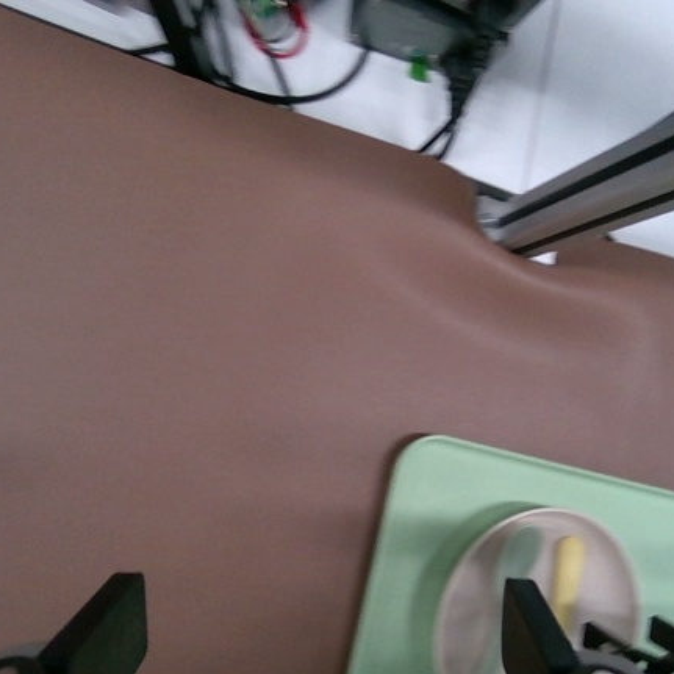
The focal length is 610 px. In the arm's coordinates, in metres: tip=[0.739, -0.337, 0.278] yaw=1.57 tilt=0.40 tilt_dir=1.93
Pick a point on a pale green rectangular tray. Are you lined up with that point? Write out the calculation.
Pale green rectangular tray: at (454, 488)
Where the gripper would land: (202, 492)
Error right in the image ≈ 0.196 m
Error up in the image ≈ -0.009 m
Image right, in the arm's axes = (cos(yaw), sin(yaw)) = (cos(1.57), sin(1.57)) = (0.001, 1.000)
Image up, in the arm's axes = (-sin(yaw), cos(yaw)) = (-1.000, 0.001)
Move = error right × image right + error up × image up = 0.196 × (0.001, 1.000) + (-0.009) × (-1.000, 0.001) = (0.009, 0.196) m
Target = tip + move = (0.739, -0.337) + (0.009, 0.196) = (0.748, -0.141) m
Distance to move = √(0.009² + 0.196²) = 0.196 m
Lined up (within 0.02 m)? 0.196 ≥ 0.02, so no
